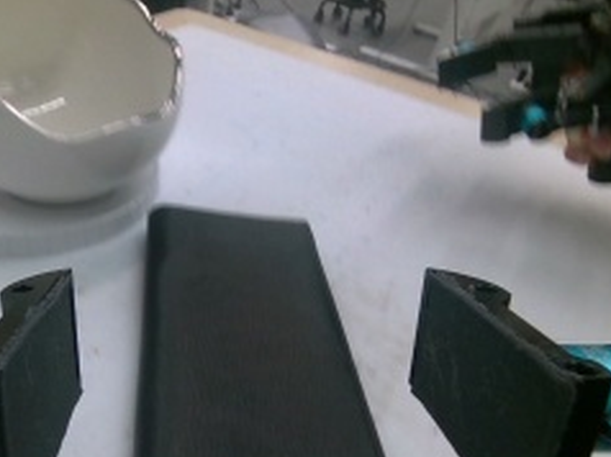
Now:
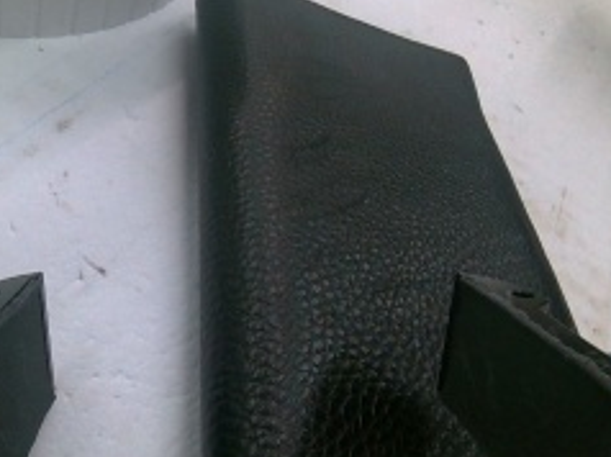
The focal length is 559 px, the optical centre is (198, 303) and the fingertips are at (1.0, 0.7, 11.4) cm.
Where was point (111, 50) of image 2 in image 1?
[105, 252]
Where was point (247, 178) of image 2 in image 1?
[165, 298]
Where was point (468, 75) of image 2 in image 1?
[307, 233]
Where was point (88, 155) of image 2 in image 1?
[91, 305]
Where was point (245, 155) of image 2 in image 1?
[162, 290]
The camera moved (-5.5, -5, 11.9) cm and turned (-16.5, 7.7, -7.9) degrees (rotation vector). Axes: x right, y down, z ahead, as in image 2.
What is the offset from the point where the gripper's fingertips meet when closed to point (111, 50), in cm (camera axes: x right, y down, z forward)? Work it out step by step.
Same point in image 1: (105, 252)
Lens distortion: small
With the camera's turn undone = (105, 252) rotated by (16.5, -7.7, 7.9) degrees = (36, 56)
Disparity in x = 36 - 111 = -75 px
Pixels from centre = 36 - 198 = -162 px
Depth = (focal length * move right - pixels from centre * move ahead) / disparity = (559 * (-5.5) - (-162) * 11.9) / (-75) = (-3074.5 - (-1927.8)) / (-75) = -1146.7 / (-75) = 15.3 cm
Right of the camera = (x - centre x) * depth / focal length = (111 - 198) * 15.3 / 559 = -2.4 cm
Down from the camera = (y - centre y) * depth / focal length = (50 - 303) * 15.3 / 559 = -6.9 cm
Offset = (right, down, depth) - fingertips = (-2.4, -6.9, 15.3) - (1.0, 0.7, 11.4) = (-3.4, -7.6, 3.9) cm
Between the fingers? no
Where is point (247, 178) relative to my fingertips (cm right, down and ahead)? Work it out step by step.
Same point in image 1: (165, 298)
Lens distortion: small
With the camera's turn undone = (165, 298) rotated by (16.5, -7.7, 7.9) degrees = (98, 120)
Disparity in x = 98 - 247 = -149 px
Pixels from centre = 98 - 198 = -100 px
Depth = (focal length * move right - pixels from centre * move ahead) / disparity = (559 * (-5.5) - (-100) * 11.9) / (-149) = (-3074.5 - (-1190)) / (-149) = -1884.5 / (-149) = 12.6 cm
Right of the camera = (x - centre x) * depth / focal length = (247 - 198) * 12.6 / 559 = 1.1 cm
Down from the camera = (y - centre y) * depth / focal length = (178 - 303) * 12.6 / 559 = -2.8 cm
Offset = (right, down, depth) - fingertips = (1.1, -2.8, 12.6) - (1.0, 0.7, 11.4) = (0.1, -3.5, 1.2) cm
Between the fingers? no
